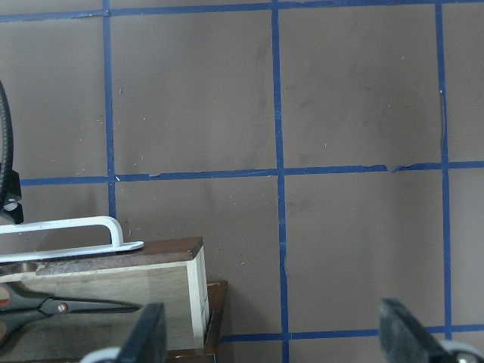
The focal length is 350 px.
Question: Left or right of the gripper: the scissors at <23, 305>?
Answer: left

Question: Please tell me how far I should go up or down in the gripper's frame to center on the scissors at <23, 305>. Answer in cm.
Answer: down: 7.2

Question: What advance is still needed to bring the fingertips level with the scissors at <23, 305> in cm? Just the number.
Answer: 15.3

